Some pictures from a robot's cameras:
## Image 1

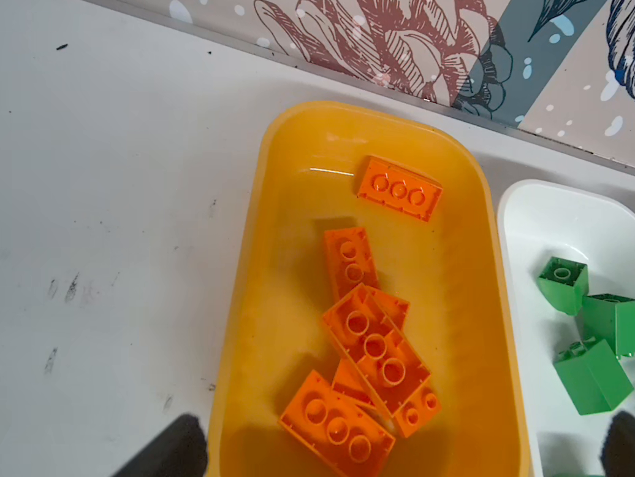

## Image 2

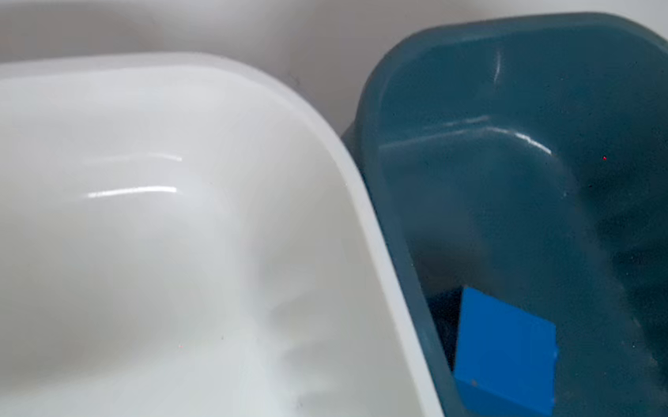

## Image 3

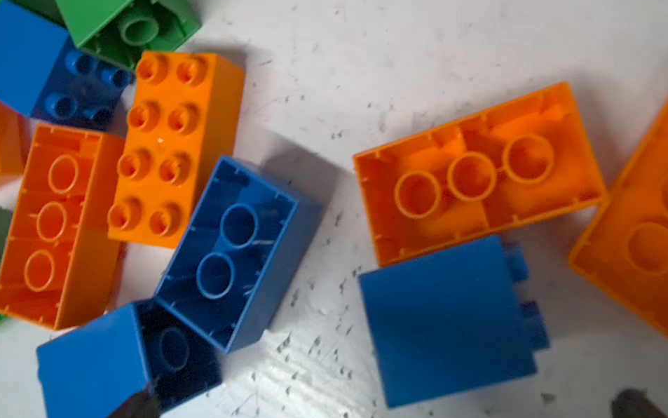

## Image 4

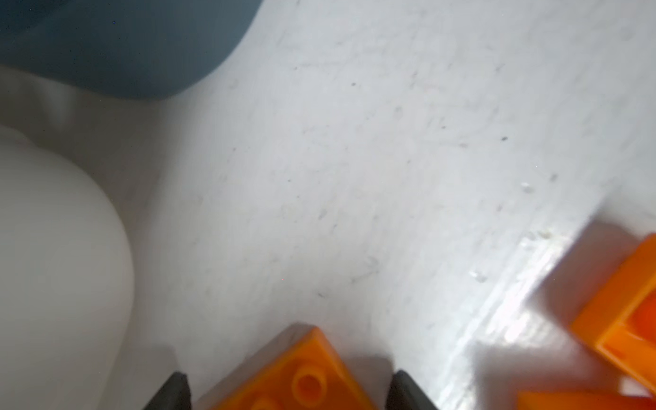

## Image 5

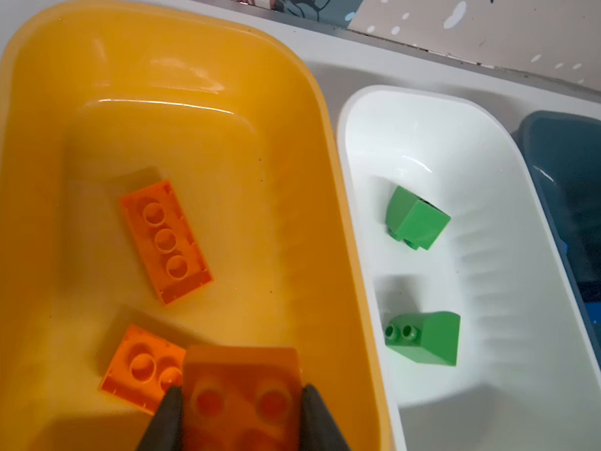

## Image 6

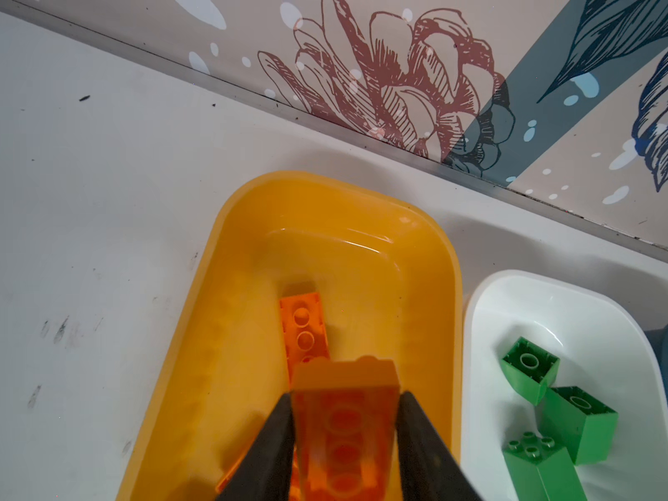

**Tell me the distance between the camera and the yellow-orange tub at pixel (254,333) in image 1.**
0.277 m

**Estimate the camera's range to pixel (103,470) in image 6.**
0.180 m

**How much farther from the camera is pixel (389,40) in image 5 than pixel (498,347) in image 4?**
0.296 m

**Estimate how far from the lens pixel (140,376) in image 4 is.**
0.102 m

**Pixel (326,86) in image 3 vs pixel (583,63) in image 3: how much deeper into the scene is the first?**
0.031 m

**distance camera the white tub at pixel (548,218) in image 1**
0.327 m

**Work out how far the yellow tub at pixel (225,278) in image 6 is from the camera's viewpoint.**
0.189 m

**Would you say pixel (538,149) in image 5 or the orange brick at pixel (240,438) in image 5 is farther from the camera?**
pixel (538,149) in image 5

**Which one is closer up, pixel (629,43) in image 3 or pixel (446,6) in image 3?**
pixel (629,43) in image 3

